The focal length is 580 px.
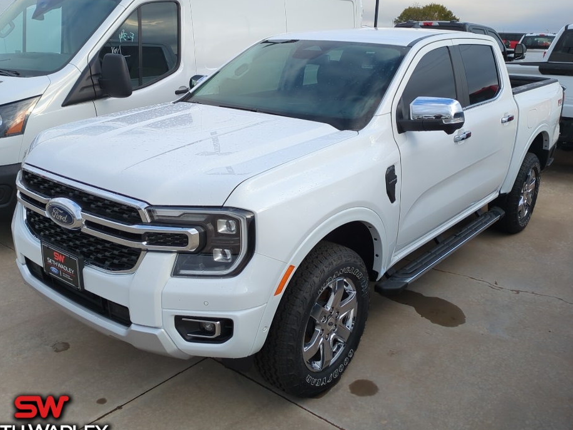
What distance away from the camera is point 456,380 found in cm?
317

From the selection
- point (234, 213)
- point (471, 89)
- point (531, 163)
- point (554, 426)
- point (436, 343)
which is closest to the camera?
point (234, 213)

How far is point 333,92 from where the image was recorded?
137 inches

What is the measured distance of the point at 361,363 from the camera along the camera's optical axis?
10.8 ft

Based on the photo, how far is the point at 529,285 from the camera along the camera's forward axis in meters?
4.39

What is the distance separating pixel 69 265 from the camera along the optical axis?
8.75 ft

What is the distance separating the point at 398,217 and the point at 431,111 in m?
0.62

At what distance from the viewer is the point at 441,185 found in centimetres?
376

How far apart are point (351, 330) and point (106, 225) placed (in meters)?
1.41

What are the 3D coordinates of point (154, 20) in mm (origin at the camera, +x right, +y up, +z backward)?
(-1241, 1819, -5400)

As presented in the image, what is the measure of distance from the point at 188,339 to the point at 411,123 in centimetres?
172

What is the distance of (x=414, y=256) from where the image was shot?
488cm

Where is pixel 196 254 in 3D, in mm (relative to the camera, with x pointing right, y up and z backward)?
(-373, -163, -2402)

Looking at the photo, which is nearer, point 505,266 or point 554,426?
point 554,426

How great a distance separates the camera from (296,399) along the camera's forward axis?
2.99m

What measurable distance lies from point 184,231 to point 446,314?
225cm

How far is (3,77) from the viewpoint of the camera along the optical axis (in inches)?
184

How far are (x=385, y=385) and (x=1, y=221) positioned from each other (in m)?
3.16

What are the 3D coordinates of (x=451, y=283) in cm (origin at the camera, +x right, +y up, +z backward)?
(126, -52, -440)

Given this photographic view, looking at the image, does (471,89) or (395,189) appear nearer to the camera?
(395,189)

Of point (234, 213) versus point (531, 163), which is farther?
point (531, 163)

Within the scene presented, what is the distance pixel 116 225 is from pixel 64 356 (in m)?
1.25

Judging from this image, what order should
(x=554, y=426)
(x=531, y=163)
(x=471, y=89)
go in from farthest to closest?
(x=531, y=163)
(x=471, y=89)
(x=554, y=426)
